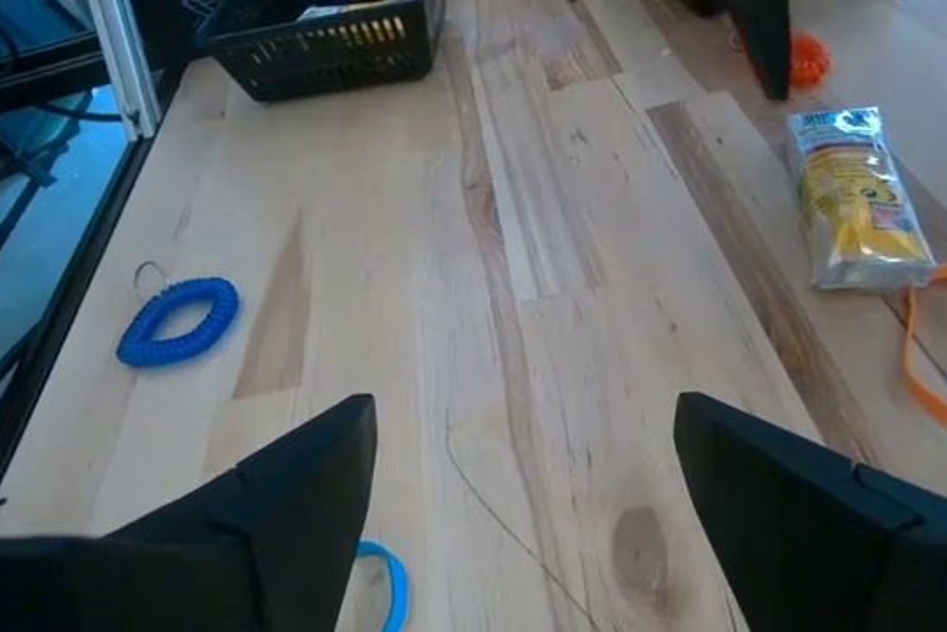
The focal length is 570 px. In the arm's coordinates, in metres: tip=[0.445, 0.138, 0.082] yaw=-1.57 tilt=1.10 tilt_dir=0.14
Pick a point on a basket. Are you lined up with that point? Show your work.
Basket: at (290, 53)
Going straight down, the gripper lands at: (593, 559)
Offset right in the image ≈ -0.145 m
Offset up in the image ≈ 0.301 m
Image right, in the arm's axes = (cos(yaw), sin(yaw)) = (cos(-1.57), sin(-1.57)) = (0.001, -1.000)
Image up, in the arm's axes = (-sin(yaw), cos(yaw)) = (1.000, 0.001)
Move = offset right × image right + offset up × image up = -0.145 × (0.001, -1.000) + 0.301 × (1.000, 0.001) = (0.301, 0.145) m
Goal = tip + move = (0.445, 0.138) + (0.301, 0.145) = (0.746, 0.283) m
Distance to move = √(0.301² + 0.145²) = 0.334 m
Lined up (within 0.02 m)? 0.334 ≥ 0.02, so no
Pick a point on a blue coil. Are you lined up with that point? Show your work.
Blue coil: at (142, 351)
Going straight down, the gripper lands at: (593, 559)
Offset right in the image ≈ -0.188 m
Offset up in the image ≈ 0.099 m
Image right, in the arm's axes = (cos(yaw), sin(yaw)) = (cos(-1.57), sin(-1.57)) = (0.001, -1.000)
Image up, in the arm's axes = (-sin(yaw), cos(yaw)) = (1.000, 0.001)
Move = offset right × image right + offset up × image up = -0.188 × (0.001, -1.000) + 0.099 × (1.000, 0.001) = (0.099, 0.188) m
Goal = tip + move = (0.445, 0.138) + (0.099, 0.188) = (0.544, 0.326) m
Distance to move = √(0.099² + 0.188²) = 0.212 m
Lined up (within 0.02 m)? 0.212 ≥ 0.02, so no
